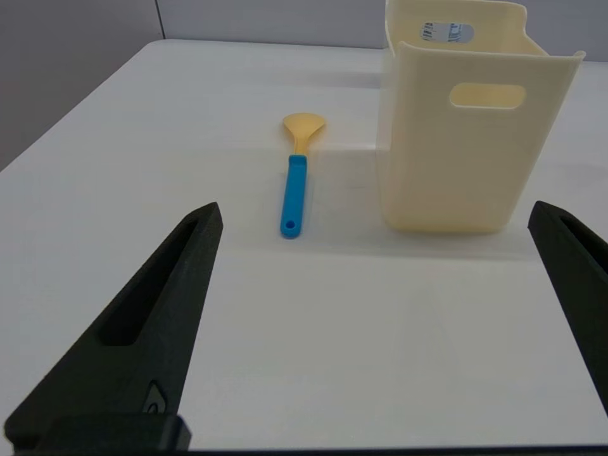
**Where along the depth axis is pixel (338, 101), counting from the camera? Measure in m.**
Pixel (338, 101) sits about 0.441 m away.

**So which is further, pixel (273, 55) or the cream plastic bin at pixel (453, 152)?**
Pixel (273, 55) is the farther one.

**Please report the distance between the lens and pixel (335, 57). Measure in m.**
0.545 m or so.

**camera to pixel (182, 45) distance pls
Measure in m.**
Pixel (182, 45) sits about 0.573 m away.

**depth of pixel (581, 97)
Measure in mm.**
Estimated at 455 mm.

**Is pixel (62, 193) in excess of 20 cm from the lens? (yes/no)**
Yes

